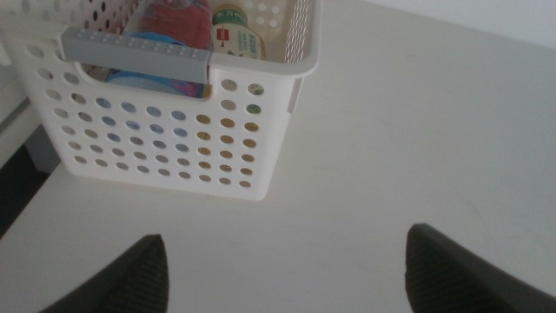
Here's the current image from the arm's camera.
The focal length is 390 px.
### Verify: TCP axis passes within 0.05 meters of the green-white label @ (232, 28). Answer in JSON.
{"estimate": false}

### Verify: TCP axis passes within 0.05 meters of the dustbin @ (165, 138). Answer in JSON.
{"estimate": false}

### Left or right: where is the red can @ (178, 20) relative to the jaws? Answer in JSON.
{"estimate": "left"}

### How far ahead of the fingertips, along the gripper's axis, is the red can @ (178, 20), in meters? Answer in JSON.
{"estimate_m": 0.220}

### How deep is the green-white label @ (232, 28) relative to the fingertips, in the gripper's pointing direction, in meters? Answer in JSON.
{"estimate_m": 0.279}

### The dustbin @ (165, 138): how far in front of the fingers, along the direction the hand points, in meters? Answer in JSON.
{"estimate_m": 0.142}

